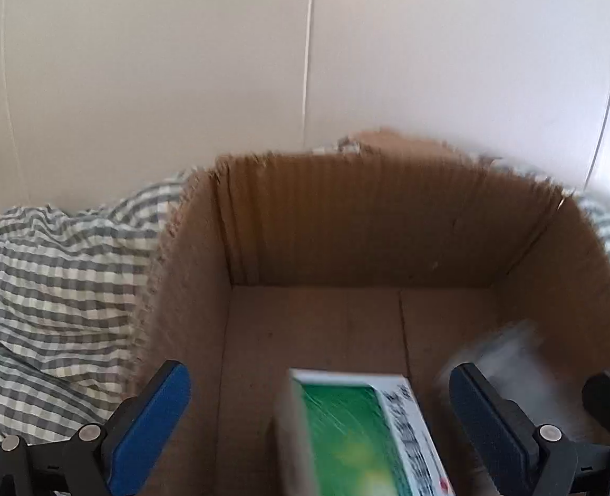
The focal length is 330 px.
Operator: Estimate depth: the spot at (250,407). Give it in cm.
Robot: Around 23.2 cm
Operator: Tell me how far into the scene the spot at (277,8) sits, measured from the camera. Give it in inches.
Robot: Around 9.5 in
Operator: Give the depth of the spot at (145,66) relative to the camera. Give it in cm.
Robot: Around 26.6 cm
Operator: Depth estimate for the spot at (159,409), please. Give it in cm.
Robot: Around 8.4 cm
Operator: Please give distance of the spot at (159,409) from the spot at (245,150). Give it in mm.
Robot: Around 284 mm
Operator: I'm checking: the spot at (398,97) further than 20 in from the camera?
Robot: No
